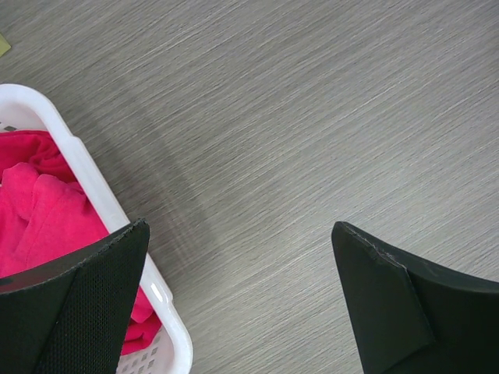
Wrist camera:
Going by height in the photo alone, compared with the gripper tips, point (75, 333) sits lower.
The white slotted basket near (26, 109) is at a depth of 9.0 inches.
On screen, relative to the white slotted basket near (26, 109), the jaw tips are lower.
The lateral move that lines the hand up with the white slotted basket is 6.4 inches left.
